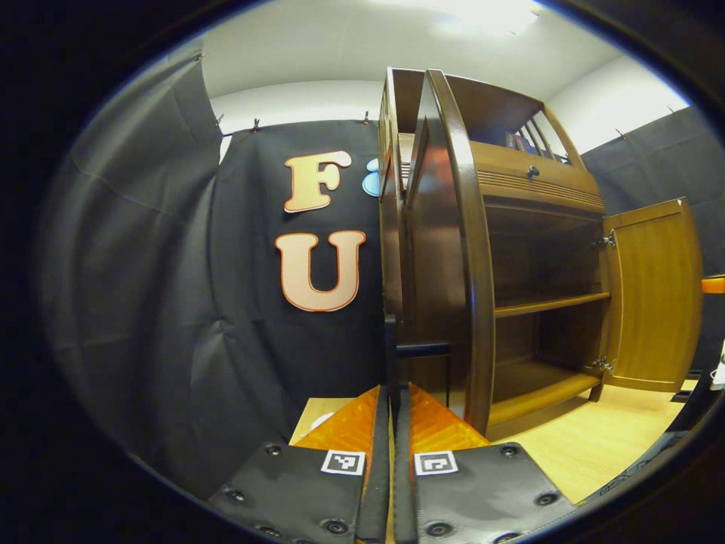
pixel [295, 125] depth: 39 in
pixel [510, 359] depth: 28 in
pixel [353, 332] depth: 35 in
